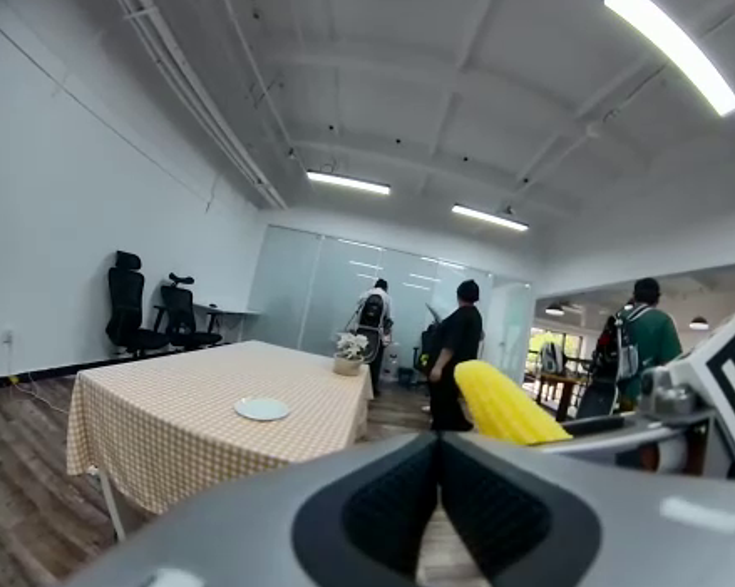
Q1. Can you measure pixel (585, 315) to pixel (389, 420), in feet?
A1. 16.5

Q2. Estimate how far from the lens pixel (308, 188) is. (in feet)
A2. 15.9

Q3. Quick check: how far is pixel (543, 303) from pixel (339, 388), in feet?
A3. 16.7

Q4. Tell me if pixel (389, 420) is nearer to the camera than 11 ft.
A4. Yes.

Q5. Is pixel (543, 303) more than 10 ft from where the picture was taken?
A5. Yes.

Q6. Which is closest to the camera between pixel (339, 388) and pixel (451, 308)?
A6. pixel (339, 388)

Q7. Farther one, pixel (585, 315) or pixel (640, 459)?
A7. pixel (585, 315)

